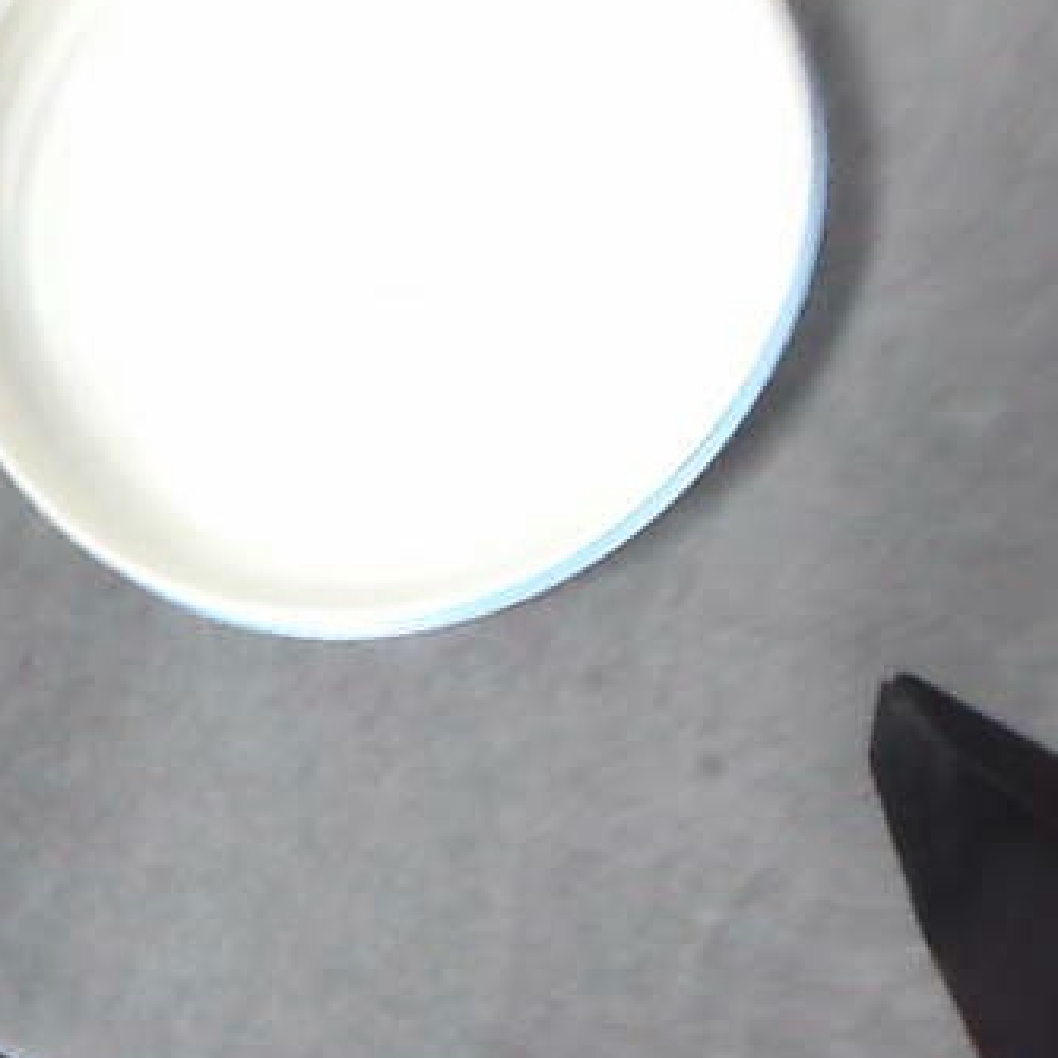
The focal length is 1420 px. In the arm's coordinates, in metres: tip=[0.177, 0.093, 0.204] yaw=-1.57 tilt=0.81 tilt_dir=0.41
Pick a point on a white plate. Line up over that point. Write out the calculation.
White plate: pixel (372, 182)
Where the gripper would land: (708, 837)
Error right in the picture ≈ -0.067 m
Error up in the picture ≈ 0.152 m
Picture right, in the arm's axes = (cos(yaw), sin(yaw)) = (cos(-1.57), sin(-1.57)) = (0.001, -1.000)
Picture up, in the arm's axes = (-sin(yaw), cos(yaw)) = (1.000, 0.001)
Move = error right × picture right + error up × picture up = -0.067 × (0.001, -1.000) + 0.152 × (1.000, 0.001) = (0.152, 0.067) m
New position = tip + move = (0.177, 0.093) + (0.152, 0.067) = (0.329, 0.160) m
Distance to move = √(0.152² + 0.067²) = 0.166 m
Lined up to begin with (within 0.02 m)? 0.166 ≥ 0.02, so no
